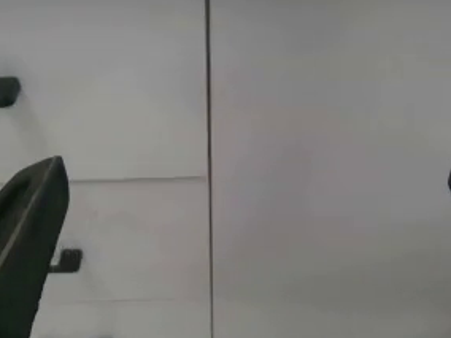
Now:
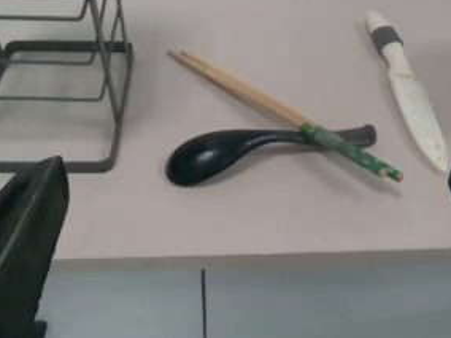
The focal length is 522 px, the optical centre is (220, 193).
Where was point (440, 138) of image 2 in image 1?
out of view
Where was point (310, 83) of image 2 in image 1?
out of view
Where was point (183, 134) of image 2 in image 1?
out of view
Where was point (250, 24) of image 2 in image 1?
out of view
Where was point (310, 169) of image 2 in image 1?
out of view
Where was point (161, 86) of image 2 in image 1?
out of view
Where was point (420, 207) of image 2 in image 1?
out of view
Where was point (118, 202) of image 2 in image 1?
out of view
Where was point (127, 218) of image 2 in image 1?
out of view
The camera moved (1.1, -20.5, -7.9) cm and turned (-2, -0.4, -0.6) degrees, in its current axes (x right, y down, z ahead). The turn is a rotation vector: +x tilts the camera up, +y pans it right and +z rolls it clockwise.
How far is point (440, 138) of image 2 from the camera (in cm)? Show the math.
Match in image 1: out of view, so can't triangulate
Estimated depth ≈ 40.3 cm
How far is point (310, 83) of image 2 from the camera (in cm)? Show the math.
Match in image 1: out of view, so can't triangulate
Estimated depth ≈ 45.4 cm
